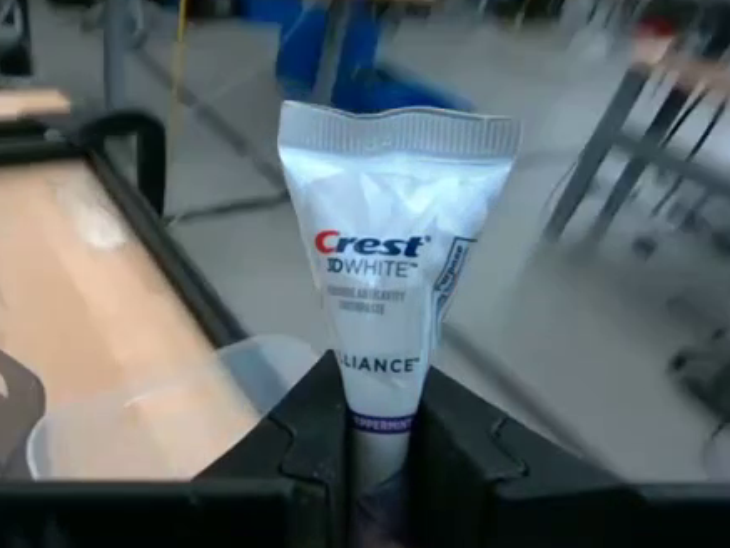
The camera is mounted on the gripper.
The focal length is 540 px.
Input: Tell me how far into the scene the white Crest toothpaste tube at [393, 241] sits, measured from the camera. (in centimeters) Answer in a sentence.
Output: From the viewpoint of this photo, the white Crest toothpaste tube at [393, 241] is 7.9 cm away.
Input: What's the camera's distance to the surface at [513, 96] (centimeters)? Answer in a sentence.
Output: The camera is separated from the surface at [513, 96] by 381.9 cm.
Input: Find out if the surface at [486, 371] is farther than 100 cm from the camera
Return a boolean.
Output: true
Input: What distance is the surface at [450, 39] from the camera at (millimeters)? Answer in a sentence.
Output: The surface at [450, 39] lies at roughly 4516 mm from the camera.
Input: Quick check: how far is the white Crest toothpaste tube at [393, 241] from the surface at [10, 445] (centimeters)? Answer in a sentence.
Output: The estimated distance from the surface at [10, 445] to the white Crest toothpaste tube at [393, 241] is 26.9 cm.
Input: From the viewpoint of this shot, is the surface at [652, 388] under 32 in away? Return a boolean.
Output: false
